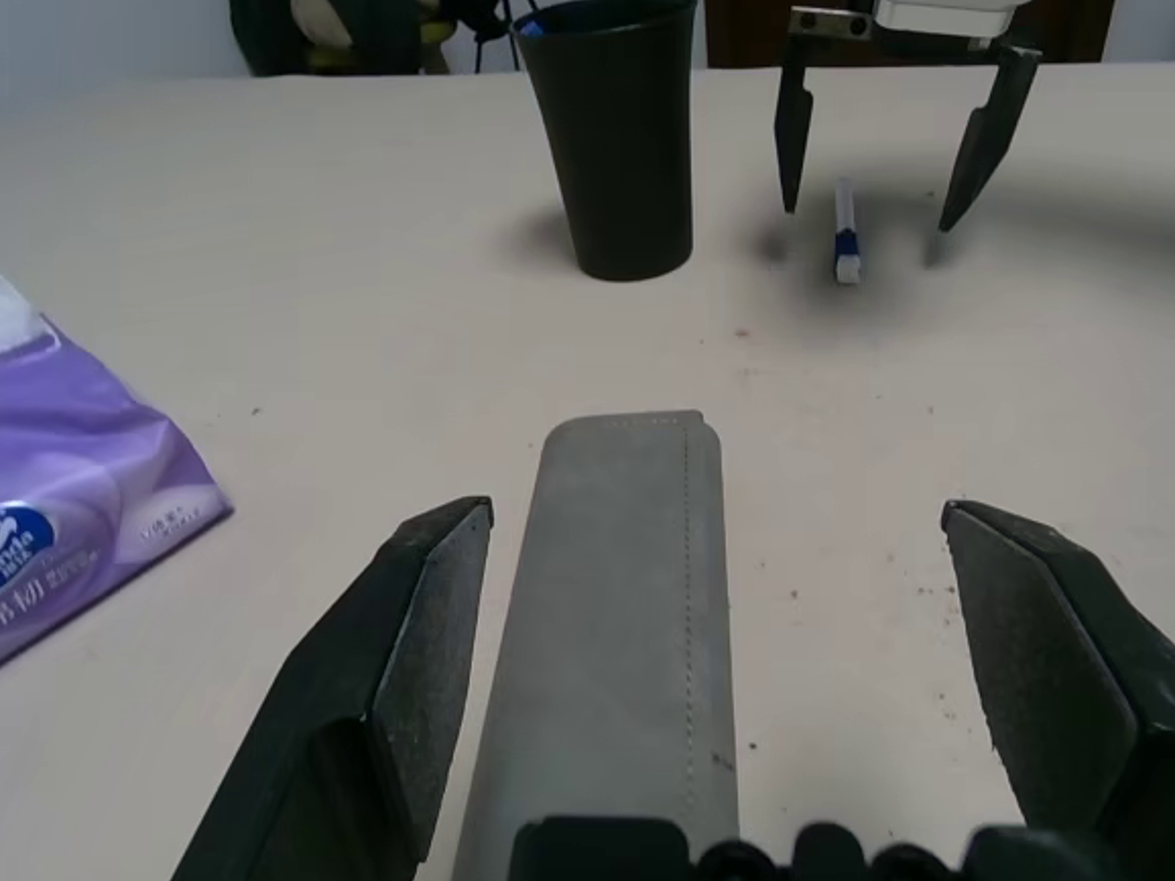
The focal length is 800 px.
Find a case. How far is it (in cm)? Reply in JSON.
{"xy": [619, 617], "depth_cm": 19.6}
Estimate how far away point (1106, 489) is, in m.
0.24
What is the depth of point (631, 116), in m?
0.34
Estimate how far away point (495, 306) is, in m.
0.39
